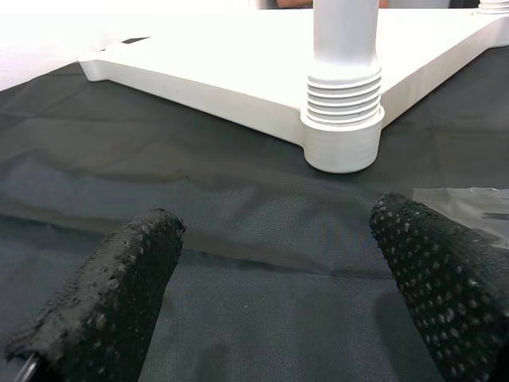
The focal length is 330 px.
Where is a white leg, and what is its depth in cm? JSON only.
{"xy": [342, 115], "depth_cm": 19.4}
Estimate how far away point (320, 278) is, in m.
0.15
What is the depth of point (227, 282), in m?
0.16
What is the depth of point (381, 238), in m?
0.10
